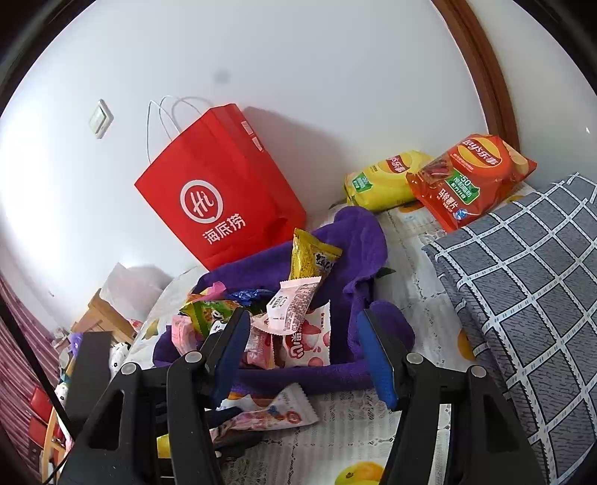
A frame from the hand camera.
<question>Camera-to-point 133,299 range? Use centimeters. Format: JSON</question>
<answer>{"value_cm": 55.7}</answer>
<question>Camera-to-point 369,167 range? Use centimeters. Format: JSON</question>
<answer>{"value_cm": 35.6}</answer>
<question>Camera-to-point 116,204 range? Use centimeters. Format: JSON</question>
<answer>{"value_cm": 49.4}</answer>
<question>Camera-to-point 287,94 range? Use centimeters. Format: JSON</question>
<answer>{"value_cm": 33.9}</answer>
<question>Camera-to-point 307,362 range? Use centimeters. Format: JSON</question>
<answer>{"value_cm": 18.6}</answer>
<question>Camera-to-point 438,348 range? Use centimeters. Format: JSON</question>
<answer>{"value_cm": 14.6}</answer>
